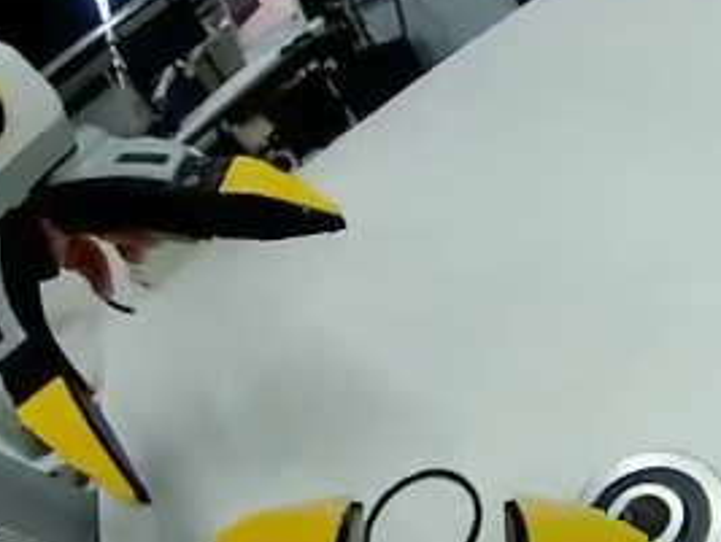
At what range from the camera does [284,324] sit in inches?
13.76

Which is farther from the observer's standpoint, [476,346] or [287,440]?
[287,440]

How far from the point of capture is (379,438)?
0.220 m

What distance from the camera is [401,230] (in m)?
0.356

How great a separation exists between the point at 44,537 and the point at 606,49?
520mm

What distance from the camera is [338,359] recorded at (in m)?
0.282

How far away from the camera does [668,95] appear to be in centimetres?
28.9

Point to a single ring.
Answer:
(422, 527)

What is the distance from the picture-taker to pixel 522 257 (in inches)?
10.17

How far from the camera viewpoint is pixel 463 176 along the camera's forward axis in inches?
14.44

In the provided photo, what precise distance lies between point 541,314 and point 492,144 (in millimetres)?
192

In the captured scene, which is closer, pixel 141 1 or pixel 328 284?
pixel 328 284

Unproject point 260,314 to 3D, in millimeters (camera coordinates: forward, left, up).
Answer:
(381, 67, -29)

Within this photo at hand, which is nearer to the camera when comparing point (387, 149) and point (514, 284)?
point (514, 284)

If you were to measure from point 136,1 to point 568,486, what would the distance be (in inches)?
200.96

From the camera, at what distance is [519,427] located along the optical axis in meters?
0.183

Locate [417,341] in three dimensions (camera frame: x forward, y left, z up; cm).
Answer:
(25.6, -2.5, -3.2)

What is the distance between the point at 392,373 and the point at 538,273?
0.077 meters
